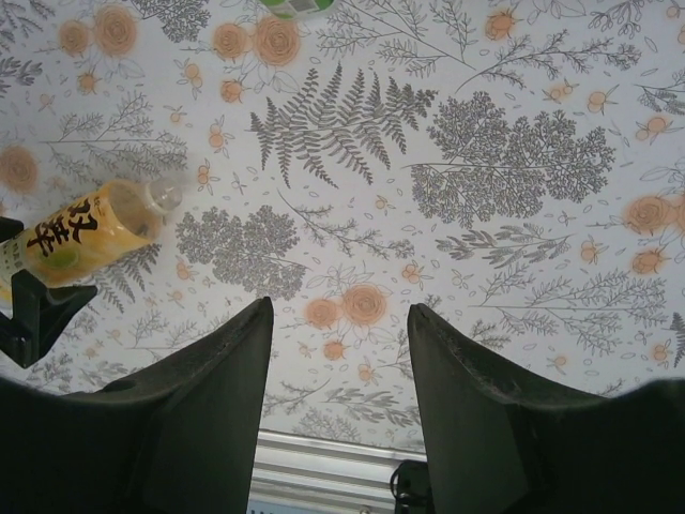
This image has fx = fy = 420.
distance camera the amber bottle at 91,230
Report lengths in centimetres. approximately 34.6 centimetres
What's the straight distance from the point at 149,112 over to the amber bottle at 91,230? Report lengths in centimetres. approximately 11.7 centimetres
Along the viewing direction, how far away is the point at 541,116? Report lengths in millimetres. approximately 325 millimetres
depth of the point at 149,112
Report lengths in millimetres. approximately 377 millimetres
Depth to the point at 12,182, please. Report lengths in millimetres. approximately 418 millimetres
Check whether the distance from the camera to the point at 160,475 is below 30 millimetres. nope
